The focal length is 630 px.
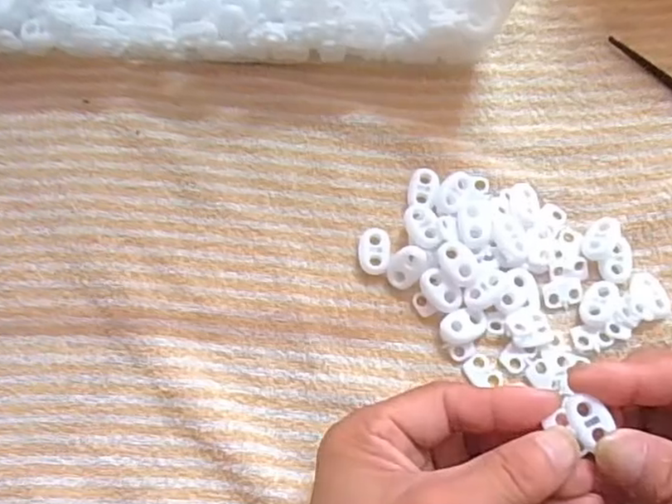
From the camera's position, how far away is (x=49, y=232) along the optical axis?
0.317 metres

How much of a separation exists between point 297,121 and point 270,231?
6.0cm

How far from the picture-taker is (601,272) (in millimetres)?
292

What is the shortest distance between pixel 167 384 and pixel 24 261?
0.311ft

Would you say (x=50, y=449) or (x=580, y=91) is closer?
(x=50, y=449)

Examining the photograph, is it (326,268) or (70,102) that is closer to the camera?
(326,268)

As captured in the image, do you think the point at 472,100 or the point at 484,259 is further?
the point at 472,100

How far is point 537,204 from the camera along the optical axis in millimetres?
300

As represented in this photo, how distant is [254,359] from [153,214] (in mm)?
89

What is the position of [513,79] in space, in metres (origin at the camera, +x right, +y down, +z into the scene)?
(0.093, -0.090, 0.326)

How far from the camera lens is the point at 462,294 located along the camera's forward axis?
0.943 ft

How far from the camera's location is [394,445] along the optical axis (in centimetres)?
22.9

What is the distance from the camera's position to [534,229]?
0.970 ft

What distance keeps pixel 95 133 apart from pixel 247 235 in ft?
0.316

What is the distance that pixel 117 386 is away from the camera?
29.2 cm

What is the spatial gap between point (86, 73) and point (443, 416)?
0.256 meters

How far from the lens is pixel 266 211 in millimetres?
313

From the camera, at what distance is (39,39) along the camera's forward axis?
31.8 centimetres

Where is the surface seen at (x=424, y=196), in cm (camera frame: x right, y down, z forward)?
(4.3, -2.7, 30.4)

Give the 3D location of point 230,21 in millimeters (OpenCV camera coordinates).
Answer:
(-50, -110, 305)

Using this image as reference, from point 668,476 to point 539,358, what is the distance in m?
0.081
